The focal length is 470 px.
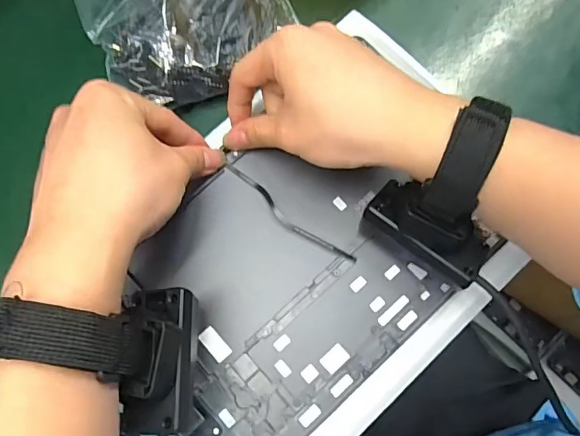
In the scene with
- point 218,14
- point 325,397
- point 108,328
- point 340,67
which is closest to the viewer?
point 108,328

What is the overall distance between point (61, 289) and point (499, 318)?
29.90 inches

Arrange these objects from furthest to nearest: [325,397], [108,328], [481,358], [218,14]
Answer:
[481,358], [218,14], [325,397], [108,328]

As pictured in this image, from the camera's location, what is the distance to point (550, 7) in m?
0.333

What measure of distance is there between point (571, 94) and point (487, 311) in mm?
554

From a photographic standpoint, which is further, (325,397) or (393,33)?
(393,33)

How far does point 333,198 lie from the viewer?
0.305m

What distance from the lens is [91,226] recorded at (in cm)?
19.5

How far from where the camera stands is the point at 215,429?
0.898 feet

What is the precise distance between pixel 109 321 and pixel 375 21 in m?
0.268

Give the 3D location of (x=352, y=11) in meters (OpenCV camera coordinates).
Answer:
(0.045, -0.147, 0.334)

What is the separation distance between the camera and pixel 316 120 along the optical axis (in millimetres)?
245

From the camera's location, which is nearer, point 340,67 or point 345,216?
point 340,67

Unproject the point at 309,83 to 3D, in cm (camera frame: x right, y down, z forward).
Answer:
(1.0, -6.8, 23.9)

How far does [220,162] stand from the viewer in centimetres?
30.4

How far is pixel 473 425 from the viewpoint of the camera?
0.432m

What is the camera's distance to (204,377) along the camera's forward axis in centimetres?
28.1

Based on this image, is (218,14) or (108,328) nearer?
(108,328)

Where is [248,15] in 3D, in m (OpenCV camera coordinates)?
(-0.029, -0.140, 0.326)

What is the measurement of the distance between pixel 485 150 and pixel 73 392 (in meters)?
0.197

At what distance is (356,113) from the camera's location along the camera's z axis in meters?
0.234

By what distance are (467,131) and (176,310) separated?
0.535 feet

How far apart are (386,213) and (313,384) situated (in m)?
0.111
